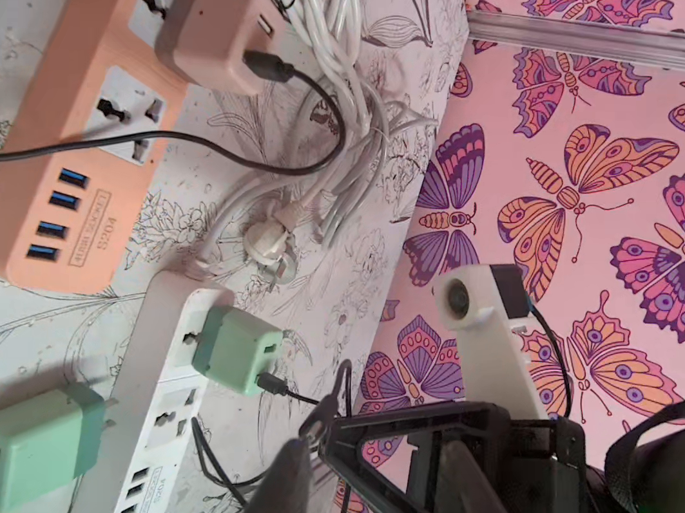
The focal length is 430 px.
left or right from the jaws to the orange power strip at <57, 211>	Left.
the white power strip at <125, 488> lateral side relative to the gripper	Left.
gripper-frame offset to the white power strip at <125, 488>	15 centimetres left, 16 centimetres down, 10 centimetres forward.
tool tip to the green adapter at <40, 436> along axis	8 centimetres.
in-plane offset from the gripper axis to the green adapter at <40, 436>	16 centimetres left, 9 centimetres down.
